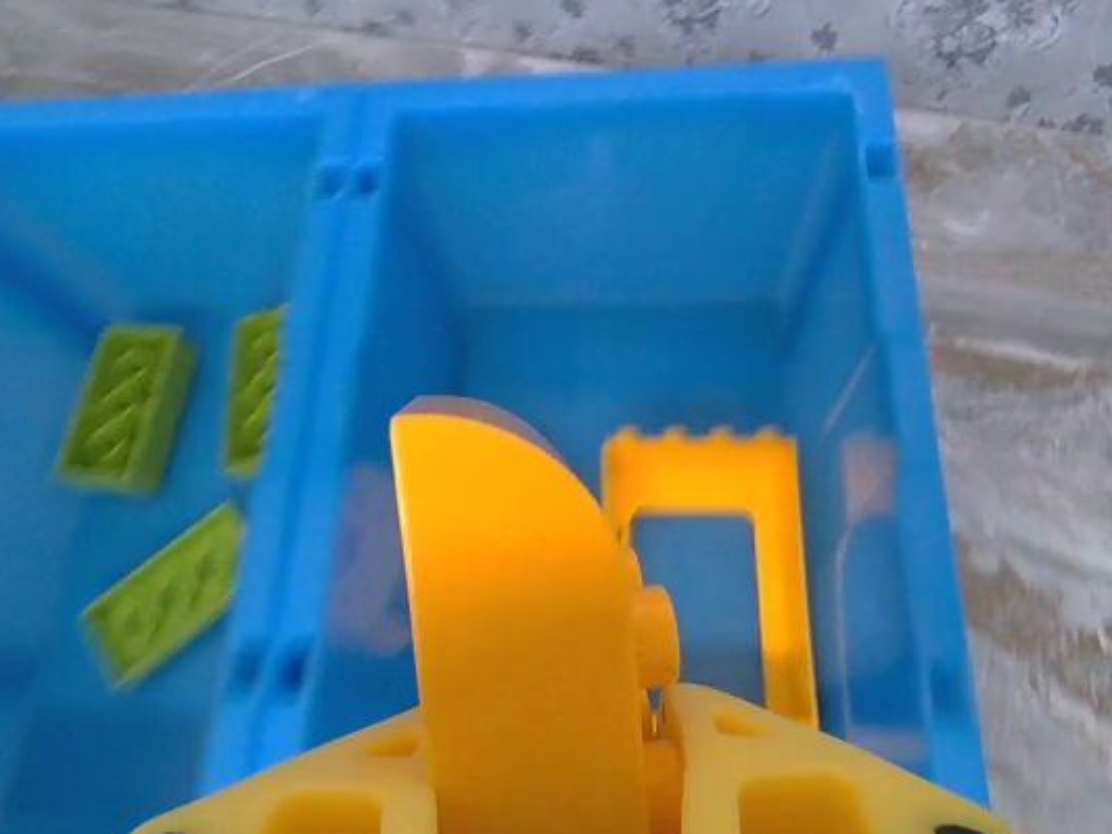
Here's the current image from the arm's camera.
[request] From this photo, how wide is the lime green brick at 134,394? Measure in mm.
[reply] around 38 millimeters
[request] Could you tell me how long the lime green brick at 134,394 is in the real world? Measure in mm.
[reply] around 66 millimeters
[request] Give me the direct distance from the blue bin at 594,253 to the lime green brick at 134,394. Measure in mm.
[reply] around 188 millimeters
